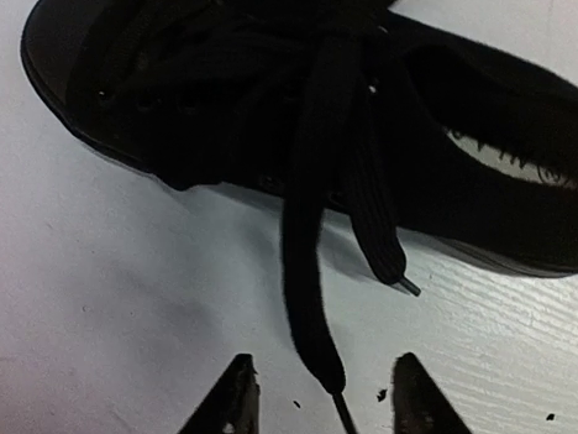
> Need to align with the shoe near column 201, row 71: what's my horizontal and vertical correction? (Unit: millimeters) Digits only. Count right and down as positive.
(-37, -59)
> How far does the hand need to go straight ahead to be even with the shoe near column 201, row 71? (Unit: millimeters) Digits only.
52
